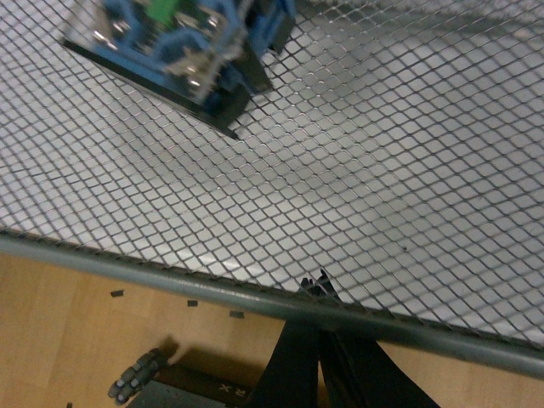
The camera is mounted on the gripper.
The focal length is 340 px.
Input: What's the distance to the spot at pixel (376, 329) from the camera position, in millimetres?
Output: 78 mm
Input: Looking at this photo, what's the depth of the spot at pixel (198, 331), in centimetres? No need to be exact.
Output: 86 cm
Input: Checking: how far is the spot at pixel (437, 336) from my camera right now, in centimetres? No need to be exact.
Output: 8 cm
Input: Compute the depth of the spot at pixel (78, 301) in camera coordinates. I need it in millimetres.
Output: 911 mm
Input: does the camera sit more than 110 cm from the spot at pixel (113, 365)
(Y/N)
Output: N
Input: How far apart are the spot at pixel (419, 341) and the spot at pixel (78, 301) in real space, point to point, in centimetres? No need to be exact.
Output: 103 cm
